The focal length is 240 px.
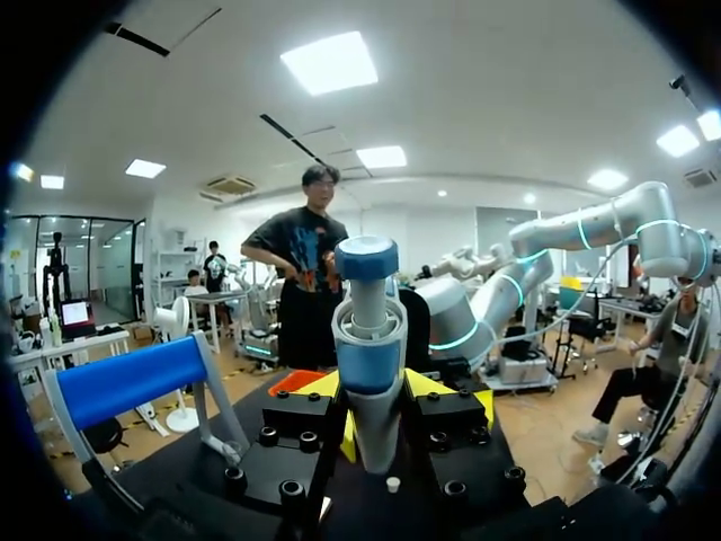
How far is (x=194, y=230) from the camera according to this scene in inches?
155.19

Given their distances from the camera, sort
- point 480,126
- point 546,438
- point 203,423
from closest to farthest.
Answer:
point 203,423
point 546,438
point 480,126

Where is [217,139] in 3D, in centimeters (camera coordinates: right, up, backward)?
(-174.9, 162.7, -194.3)

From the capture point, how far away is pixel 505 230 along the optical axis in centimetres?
471.6

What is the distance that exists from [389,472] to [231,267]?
286.7 centimetres

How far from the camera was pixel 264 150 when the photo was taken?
97.80 inches

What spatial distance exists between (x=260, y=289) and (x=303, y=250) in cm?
226.0

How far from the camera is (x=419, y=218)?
16.694 ft

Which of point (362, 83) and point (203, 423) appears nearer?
point (203, 423)

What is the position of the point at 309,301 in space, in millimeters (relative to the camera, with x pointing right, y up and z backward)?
(-287, -90, -1076)

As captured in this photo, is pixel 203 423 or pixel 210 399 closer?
pixel 203 423

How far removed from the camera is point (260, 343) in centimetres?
249.8

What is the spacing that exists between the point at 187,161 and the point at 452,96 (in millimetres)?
3271

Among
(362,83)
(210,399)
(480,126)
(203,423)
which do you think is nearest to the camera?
(203,423)

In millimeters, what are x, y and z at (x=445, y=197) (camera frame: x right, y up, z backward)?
(1478, 1684, -4425)

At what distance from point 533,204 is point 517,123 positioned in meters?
3.06

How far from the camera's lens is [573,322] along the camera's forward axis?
1963mm

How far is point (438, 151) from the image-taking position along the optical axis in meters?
2.72

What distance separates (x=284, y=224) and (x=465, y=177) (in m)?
3.35

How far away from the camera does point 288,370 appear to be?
0.79m

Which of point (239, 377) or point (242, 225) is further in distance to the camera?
point (242, 225)

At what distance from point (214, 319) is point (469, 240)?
16.348 feet

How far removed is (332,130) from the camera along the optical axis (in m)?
2.21
